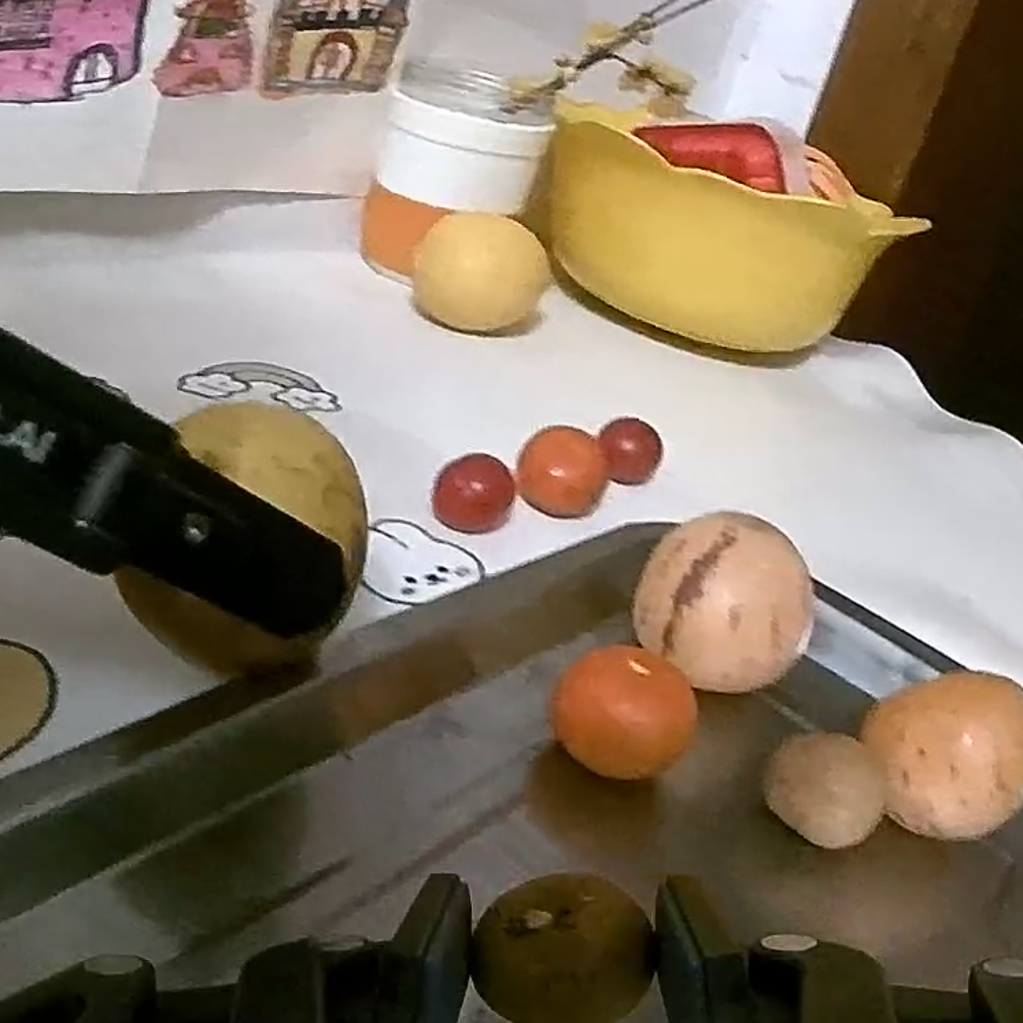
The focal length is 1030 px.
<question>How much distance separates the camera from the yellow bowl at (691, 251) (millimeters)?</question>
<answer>463 millimeters</answer>
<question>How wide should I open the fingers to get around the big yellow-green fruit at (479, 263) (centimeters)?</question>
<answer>6.1 centimeters</answer>
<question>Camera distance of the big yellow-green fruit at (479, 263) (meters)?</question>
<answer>0.425 meters</answer>
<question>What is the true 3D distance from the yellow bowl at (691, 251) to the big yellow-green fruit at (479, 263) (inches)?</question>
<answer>4.3 inches</answer>
